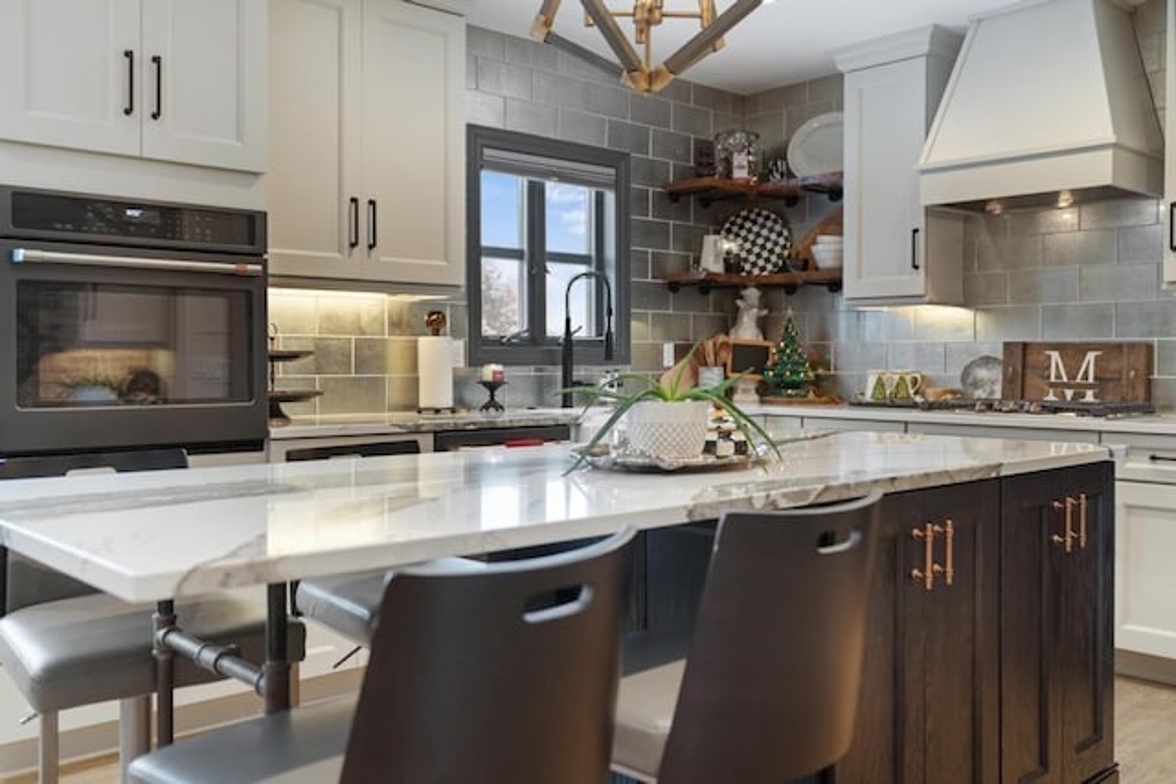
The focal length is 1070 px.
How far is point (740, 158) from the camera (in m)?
5.24
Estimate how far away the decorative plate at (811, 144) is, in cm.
523.4
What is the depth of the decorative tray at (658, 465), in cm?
201.2
